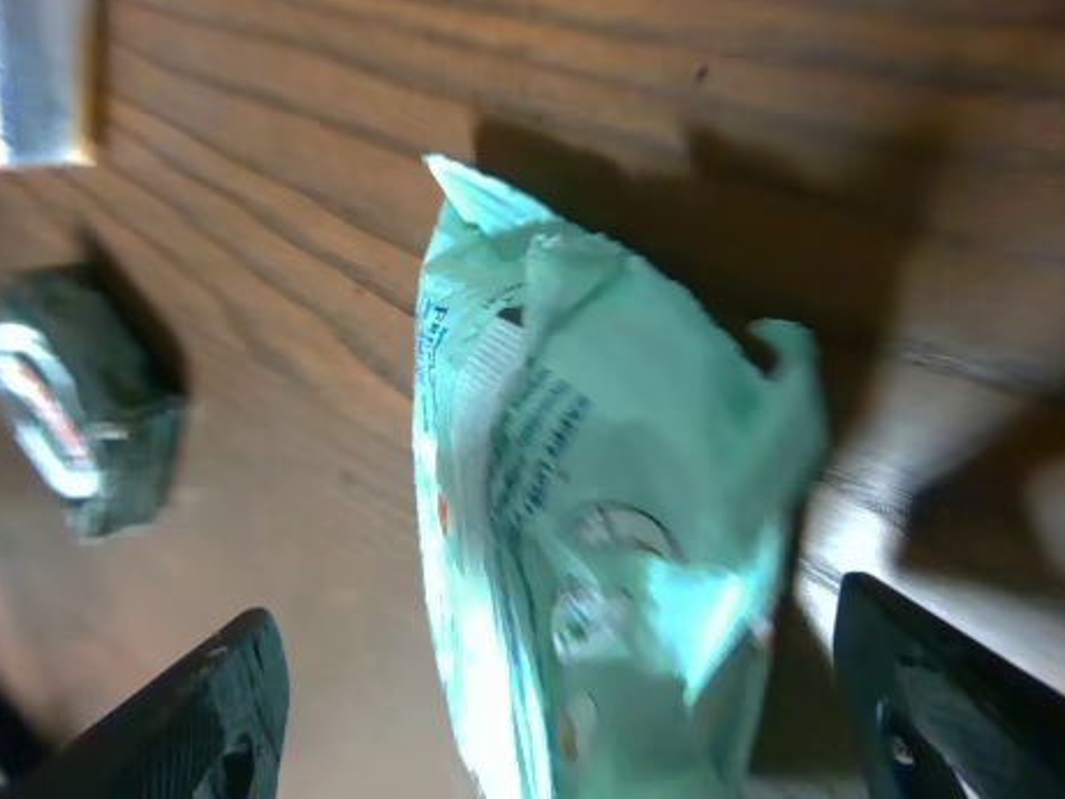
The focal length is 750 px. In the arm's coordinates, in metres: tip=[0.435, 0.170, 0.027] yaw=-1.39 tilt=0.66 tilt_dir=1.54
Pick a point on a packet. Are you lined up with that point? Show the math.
Packet: at (617, 452)
Where the gripper would land if it went straight down: (533, 654)
Offset right in the image: about 0.005 m
Offset up in the image: about 0.026 m
Image right, in the arm's axes = (cos(yaw), sin(yaw)) = (cos(-1.39), sin(-1.39)) = (0.180, -0.984)
Image up, in the arm's axes = (-sin(yaw), cos(yaw)) = (0.984, 0.180)
Move = offset right * image right + offset up * image up = 0.005 * (0.180, -0.984) + 0.026 * (0.984, 0.180) = (0.026, 0.000) m
Target = tip + move = (0.435, 0.170) + (0.026, 0.000) = (0.461, 0.170) m
Length of the move = sqrt(0.026^2 + 0.000^2) = 0.026 m
Lined up (within 0.02 m)? 0.026 >= 0.02, so no
